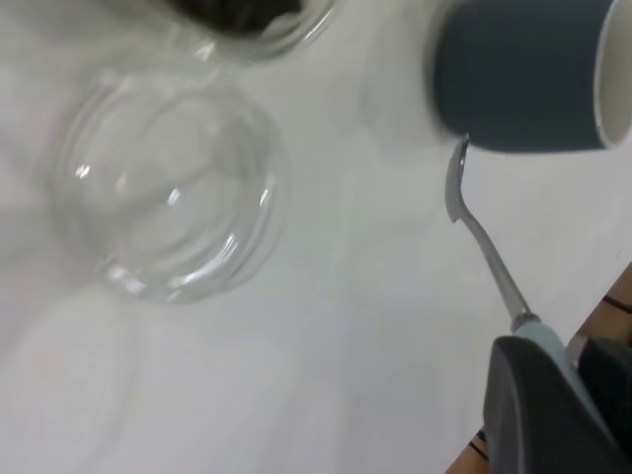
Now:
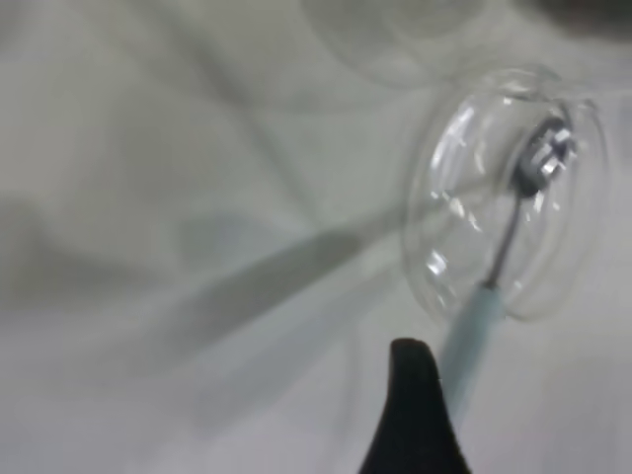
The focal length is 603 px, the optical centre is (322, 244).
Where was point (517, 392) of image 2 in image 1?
[295, 352]
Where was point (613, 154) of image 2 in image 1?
[372, 138]
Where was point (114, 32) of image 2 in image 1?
out of view
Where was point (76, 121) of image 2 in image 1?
out of view
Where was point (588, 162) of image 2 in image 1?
[341, 145]
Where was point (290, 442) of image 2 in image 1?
[16, 395]
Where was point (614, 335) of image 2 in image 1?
[407, 301]
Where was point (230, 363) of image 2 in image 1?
out of view
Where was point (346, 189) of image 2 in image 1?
[44, 166]
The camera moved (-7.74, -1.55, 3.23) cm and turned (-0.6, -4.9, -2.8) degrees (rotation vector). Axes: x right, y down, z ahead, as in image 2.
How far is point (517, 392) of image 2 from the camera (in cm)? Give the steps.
Match in image 1: (295, 352)
Lens distortion: small
Without the rotation = (295, 352) rotated by (0.6, 4.9, 2.8) degrees = (342, 345)
Shift in x = 342 - 517 = -175 px
Pixels from centre = 342 - 322 = 20 px
Depth = (focal length · move right - pixels from centre · move ahead) / shift = (603 · (-7.74) - 20 · 3.23) / (-175) = (-4667.22 - 64.6) / (-175) = -4731.82 / (-175) = 27.0 cm
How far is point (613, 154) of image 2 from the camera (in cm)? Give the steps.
Match in image 1: (372, 138)
Lens distortion: small
Without the rotation = (372, 138) rotated by (0.6, 4.9, 2.8) degrees = (430, 134)
Shift in x = 430 - 613 = -183 px
Pixels from centre = 430 - 322 = 108 px
Depth = (focal length · move right - pixels from centre · move ahead) / shift = (603 · (-7.74) - 108 · 3.23) / (-183) = (-4667.22 - 348.84) / (-183) = -5016.06 / (-183) = 27.4 cm
